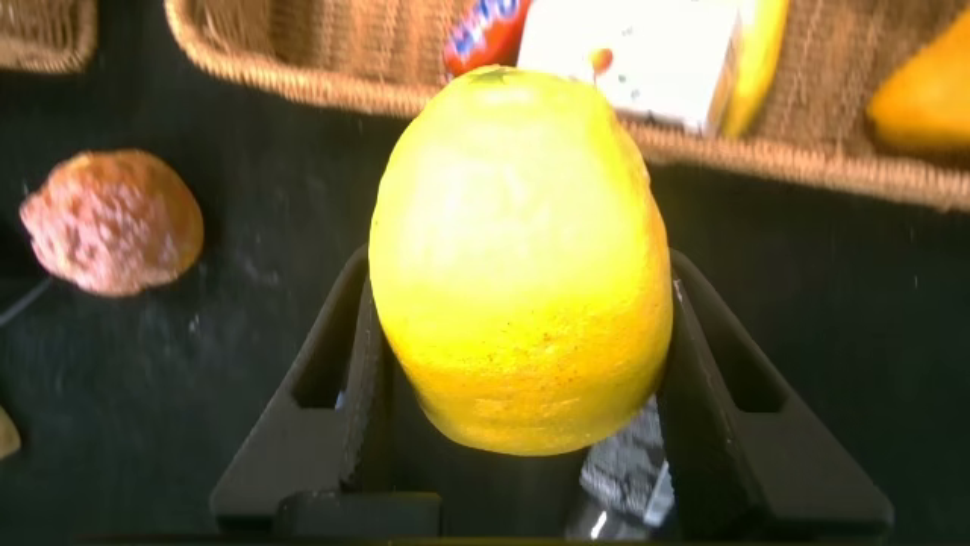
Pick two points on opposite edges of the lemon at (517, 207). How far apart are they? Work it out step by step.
Physical span ≈ 8.2 cm
Edges: (512, 69), (527, 456)
Span in pixels = √((527 − 512)² + (456 − 69)²) = 387 px
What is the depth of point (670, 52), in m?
0.176
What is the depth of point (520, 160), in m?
0.083
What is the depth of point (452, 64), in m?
0.220
